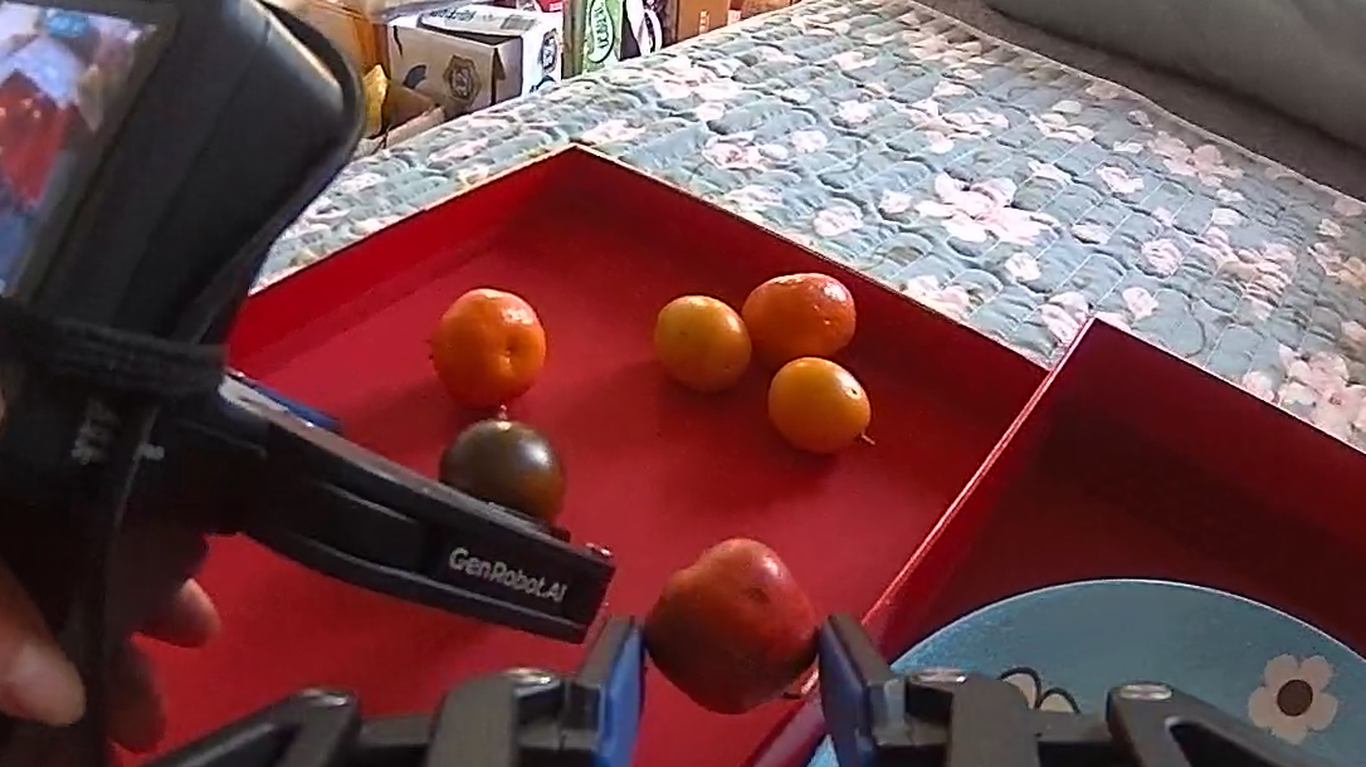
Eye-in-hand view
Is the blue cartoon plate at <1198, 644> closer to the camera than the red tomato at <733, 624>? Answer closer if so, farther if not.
farther
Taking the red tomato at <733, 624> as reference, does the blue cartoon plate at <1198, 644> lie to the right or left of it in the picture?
right
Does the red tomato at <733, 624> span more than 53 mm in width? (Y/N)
N
